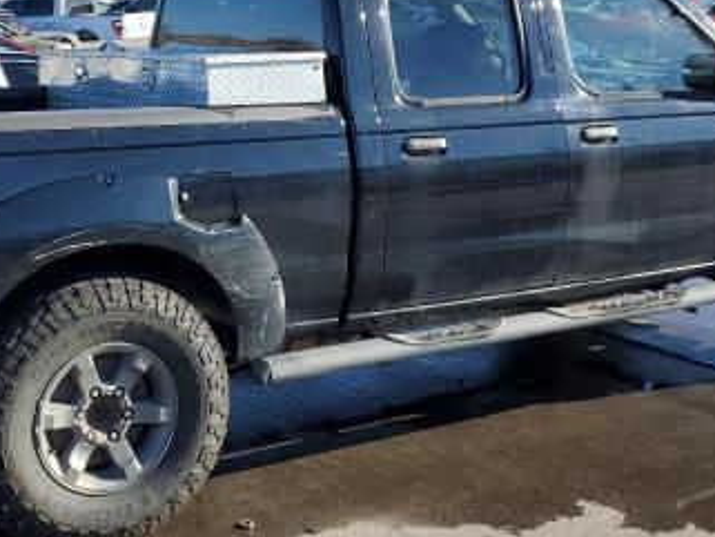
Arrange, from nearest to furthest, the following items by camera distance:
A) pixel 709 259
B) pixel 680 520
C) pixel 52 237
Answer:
pixel 52 237
pixel 680 520
pixel 709 259

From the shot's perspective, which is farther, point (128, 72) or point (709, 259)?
point (709, 259)

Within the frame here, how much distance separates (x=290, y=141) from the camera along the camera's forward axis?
13.0 feet

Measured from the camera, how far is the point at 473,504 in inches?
168

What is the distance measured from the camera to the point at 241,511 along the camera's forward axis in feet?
13.6

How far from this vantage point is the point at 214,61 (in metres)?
3.88

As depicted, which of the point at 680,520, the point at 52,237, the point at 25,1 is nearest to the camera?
the point at 52,237

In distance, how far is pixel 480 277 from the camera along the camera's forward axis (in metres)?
4.56

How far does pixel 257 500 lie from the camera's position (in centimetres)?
426

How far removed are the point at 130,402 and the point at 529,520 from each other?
57.1 inches

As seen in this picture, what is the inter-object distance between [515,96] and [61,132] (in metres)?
1.89

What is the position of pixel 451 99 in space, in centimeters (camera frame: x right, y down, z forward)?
(36, -65, 442)

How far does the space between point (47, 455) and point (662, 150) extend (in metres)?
2.82

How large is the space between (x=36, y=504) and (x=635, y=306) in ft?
8.61

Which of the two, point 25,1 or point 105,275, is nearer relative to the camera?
point 105,275

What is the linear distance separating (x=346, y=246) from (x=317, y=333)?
360 mm

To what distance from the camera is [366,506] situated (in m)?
4.22

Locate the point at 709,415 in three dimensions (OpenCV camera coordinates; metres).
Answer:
(1.52, 0.63, 5.25)

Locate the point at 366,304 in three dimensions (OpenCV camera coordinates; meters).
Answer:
(0.03, 0.13, 4.32)

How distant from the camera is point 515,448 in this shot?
4815 mm

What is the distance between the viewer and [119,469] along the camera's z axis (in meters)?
3.79

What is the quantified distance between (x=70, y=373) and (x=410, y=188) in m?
1.41

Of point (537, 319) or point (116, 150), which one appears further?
point (537, 319)
